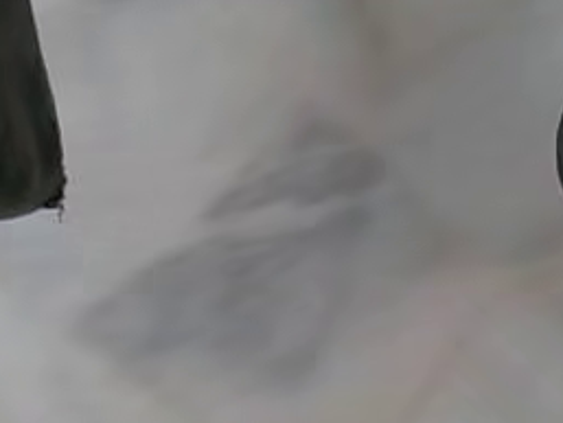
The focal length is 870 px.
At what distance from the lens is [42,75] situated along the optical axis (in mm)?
100

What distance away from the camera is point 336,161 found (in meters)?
0.630

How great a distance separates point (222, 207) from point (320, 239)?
0.075 m

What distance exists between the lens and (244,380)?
0.648 m

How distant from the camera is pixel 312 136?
2.056 ft

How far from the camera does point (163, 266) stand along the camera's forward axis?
630 millimetres

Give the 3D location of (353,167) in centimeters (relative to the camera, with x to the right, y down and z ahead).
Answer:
(5.2, -3.1, 63.2)

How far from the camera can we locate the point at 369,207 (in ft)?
2.093

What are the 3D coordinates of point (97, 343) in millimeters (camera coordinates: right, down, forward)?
(-134, 96, 638)

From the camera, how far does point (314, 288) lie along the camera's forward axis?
2.108 ft

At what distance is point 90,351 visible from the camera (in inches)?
25.14

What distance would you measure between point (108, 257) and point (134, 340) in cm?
6.4

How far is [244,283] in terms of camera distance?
0.636m

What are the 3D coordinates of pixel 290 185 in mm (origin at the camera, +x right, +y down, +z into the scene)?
(6, -19, 630)
